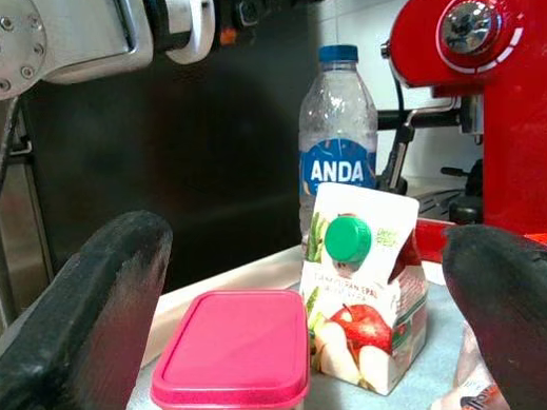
Of the spot at <457, 379> and the spot at <329, 214>, which has the smaller depth? the spot at <457, 379>
Find which of the spot at <506, 94> and the carton lies farther from the camera. The spot at <506, 94> sits farther back.
